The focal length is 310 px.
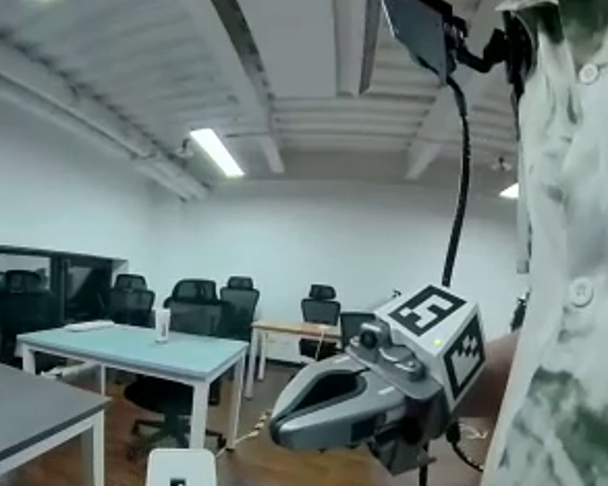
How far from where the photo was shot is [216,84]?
2.543 meters

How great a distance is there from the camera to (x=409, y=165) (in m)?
3.894

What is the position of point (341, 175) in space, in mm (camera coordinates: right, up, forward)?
(449, 795, 4058)

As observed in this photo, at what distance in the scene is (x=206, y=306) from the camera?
1782mm

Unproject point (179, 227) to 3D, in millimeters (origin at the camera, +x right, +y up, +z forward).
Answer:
(-1611, 266, 4060)

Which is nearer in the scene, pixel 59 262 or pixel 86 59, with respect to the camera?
pixel 86 59

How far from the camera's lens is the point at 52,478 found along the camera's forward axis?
916 millimetres

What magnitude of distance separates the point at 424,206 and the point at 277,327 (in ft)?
7.550

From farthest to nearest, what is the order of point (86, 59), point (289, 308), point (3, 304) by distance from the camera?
point (289, 308) > point (86, 59) > point (3, 304)

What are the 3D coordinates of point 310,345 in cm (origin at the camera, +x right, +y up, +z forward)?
(10.1, -103.1, 321.4)

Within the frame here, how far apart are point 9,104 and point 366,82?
8.552 feet

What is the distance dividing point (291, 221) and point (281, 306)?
103.4cm

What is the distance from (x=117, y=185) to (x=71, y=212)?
2.638 feet

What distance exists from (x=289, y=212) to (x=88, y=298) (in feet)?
8.576

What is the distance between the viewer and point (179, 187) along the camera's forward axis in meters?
3.725

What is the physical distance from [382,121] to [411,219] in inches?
46.33

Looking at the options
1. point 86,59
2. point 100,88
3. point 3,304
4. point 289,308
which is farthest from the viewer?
point 289,308

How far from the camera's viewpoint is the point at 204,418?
3.507 feet

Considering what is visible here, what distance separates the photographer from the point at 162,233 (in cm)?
405.1

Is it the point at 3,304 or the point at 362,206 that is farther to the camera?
the point at 362,206

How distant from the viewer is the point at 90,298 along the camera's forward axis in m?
2.973

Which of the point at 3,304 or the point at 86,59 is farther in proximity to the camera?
the point at 86,59

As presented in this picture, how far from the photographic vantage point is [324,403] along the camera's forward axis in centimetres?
22.9
